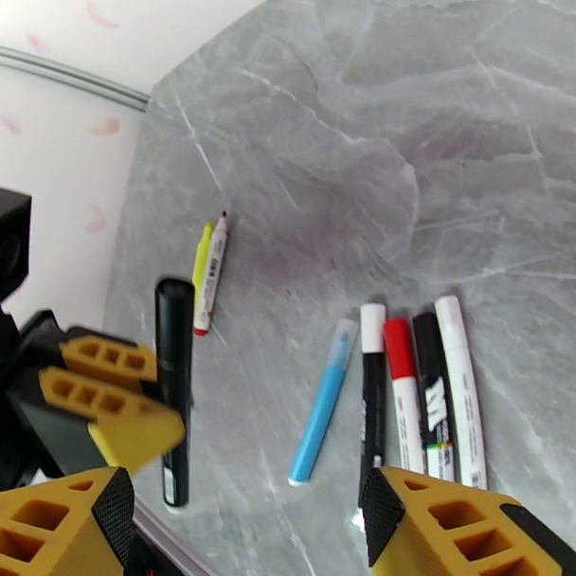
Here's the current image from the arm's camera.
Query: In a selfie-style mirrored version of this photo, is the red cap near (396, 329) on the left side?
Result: yes
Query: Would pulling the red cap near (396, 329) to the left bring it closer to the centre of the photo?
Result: yes
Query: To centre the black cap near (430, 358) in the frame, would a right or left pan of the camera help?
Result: right
